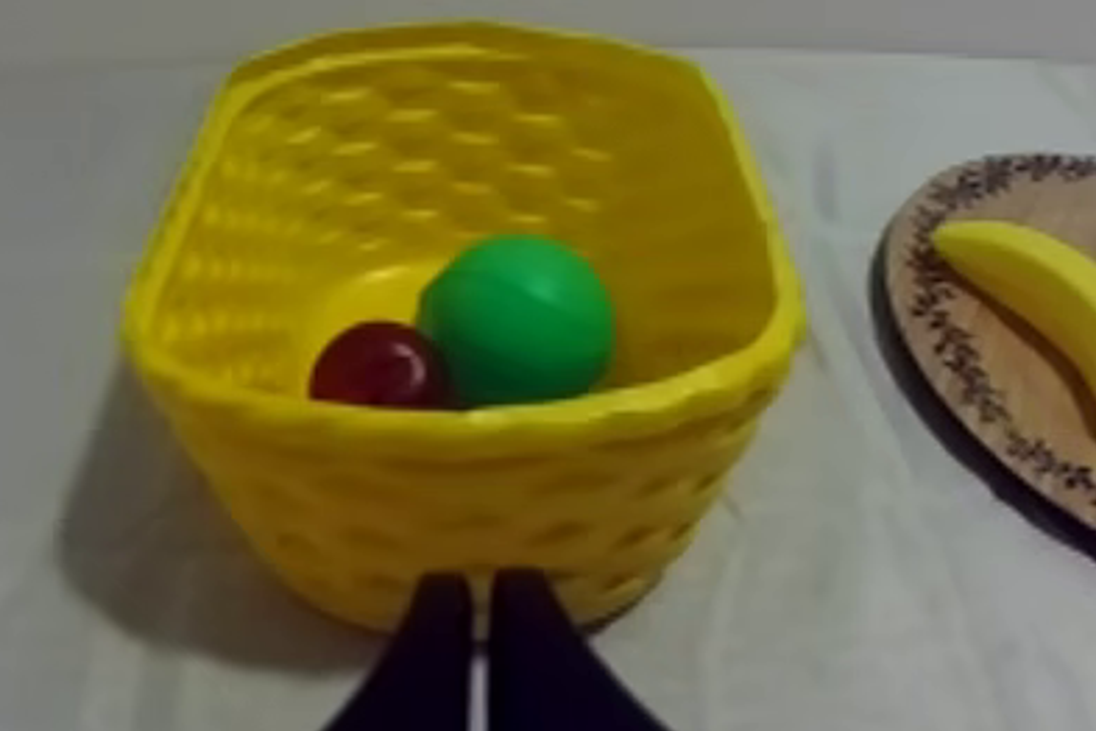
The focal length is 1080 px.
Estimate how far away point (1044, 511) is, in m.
0.357
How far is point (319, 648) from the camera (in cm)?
32.6
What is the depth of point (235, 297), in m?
0.386
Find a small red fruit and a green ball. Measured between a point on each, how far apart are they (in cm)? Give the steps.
Small red fruit: pixel (380, 369), depth ≈ 35.0 cm
Green ball: pixel (514, 316), depth ≈ 36.8 cm
Gap across the image ≈ 4.8 cm
Depth gap = 36.8 - 35.0 = 1.8 cm
Distance = √(gap across the image² + depth gap²) = √(4.8² + 1.8²) = 5.1 cm
